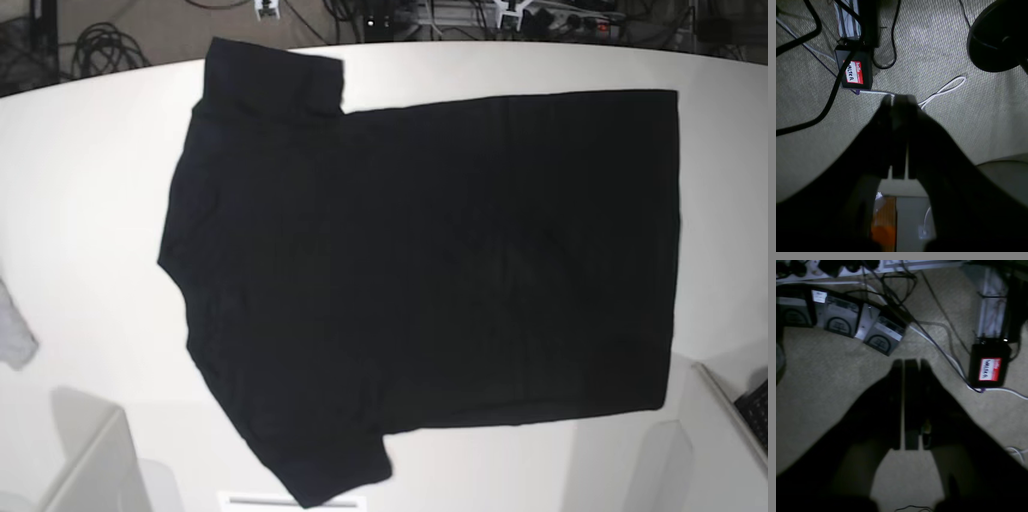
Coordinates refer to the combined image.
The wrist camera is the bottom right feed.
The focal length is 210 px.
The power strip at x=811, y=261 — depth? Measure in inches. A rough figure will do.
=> 17
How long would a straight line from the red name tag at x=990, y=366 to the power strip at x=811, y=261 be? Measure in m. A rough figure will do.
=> 0.51
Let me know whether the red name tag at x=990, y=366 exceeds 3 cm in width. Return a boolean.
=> True
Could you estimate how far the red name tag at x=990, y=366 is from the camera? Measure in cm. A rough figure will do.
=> 59
